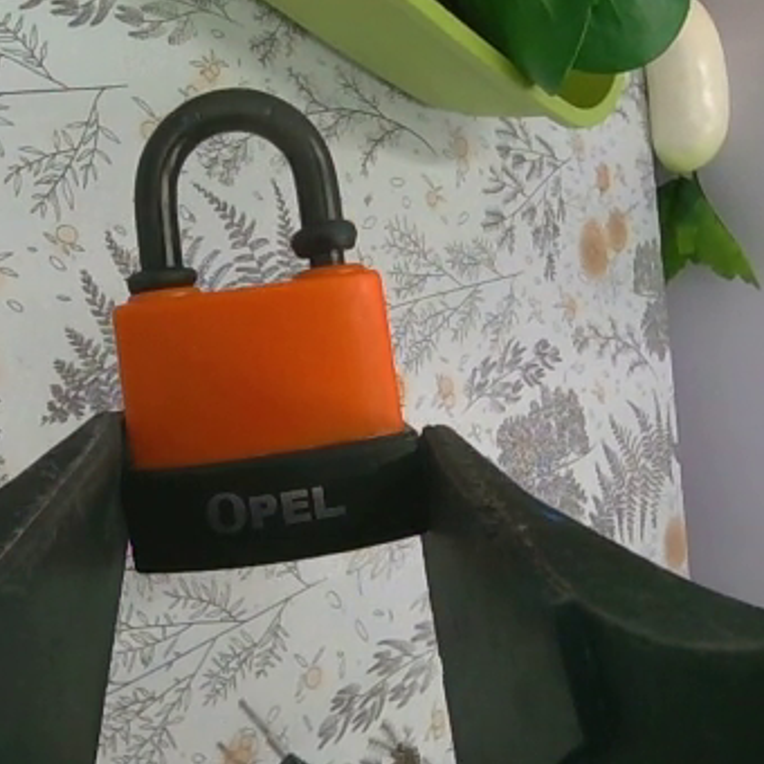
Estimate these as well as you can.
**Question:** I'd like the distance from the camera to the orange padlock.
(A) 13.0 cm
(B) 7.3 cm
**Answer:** (A) 13.0 cm

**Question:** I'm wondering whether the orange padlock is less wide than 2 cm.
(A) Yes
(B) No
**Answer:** (B) No

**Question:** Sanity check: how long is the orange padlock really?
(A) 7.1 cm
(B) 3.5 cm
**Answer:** (A) 7.1 cm

